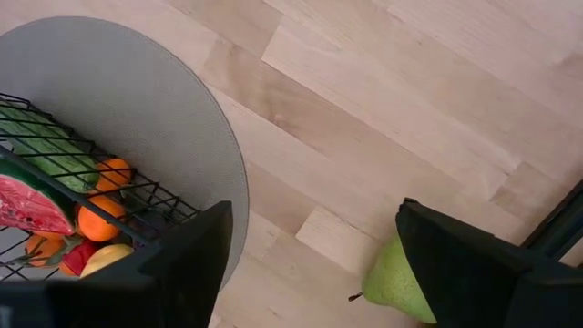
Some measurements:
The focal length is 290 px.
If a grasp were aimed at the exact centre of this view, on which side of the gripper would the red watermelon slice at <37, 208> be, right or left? left
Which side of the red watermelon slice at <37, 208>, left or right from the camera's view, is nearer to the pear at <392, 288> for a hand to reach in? right
